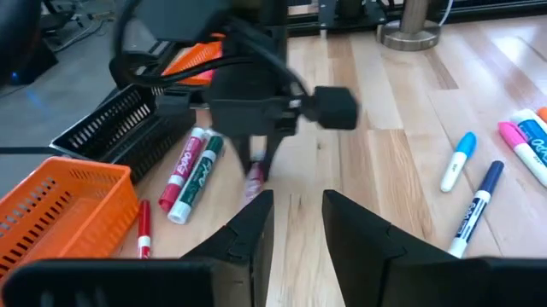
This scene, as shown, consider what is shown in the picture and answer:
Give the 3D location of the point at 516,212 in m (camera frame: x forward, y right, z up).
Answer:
(0.241, 0.213, -0.050)

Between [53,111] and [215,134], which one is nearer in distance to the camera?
[215,134]

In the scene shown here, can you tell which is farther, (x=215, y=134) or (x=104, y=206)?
(x=215, y=134)

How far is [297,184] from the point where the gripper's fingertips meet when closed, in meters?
0.190

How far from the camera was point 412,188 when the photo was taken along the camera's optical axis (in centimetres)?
27.5

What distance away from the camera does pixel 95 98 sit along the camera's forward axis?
7.702 ft

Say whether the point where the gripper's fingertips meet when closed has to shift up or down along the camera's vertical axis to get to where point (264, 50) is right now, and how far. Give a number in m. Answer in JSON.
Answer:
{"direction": "up", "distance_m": 0.099}

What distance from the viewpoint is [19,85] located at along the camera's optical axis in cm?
273.0

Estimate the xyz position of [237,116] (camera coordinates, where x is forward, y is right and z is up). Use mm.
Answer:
(210, -29, 30)

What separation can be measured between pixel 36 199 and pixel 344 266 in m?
0.337

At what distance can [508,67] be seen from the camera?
39.1cm

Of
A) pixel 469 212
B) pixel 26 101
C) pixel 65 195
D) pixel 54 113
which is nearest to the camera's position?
pixel 469 212

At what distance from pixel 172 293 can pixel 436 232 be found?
26.0cm

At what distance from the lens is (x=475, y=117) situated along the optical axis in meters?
0.332

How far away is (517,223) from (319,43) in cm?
42.1

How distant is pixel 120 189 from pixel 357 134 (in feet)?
0.873

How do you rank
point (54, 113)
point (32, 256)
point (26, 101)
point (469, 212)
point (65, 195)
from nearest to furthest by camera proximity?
1. point (469, 212)
2. point (32, 256)
3. point (65, 195)
4. point (54, 113)
5. point (26, 101)

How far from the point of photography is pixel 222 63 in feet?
0.723

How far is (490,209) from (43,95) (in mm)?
3323

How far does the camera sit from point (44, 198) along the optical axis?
29.2 centimetres

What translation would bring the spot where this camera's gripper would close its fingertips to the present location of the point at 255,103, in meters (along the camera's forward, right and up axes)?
(0.092, -0.025, 0.057)

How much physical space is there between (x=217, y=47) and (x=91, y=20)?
4.231 metres

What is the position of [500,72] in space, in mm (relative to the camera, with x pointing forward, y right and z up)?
(387, 319, 119)

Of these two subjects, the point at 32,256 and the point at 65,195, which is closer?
the point at 32,256

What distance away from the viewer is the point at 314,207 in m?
0.275

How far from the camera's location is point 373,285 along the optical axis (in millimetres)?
66

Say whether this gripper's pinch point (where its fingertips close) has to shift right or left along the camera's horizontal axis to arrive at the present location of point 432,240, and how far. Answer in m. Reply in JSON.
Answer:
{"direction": "right", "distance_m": 0.125}
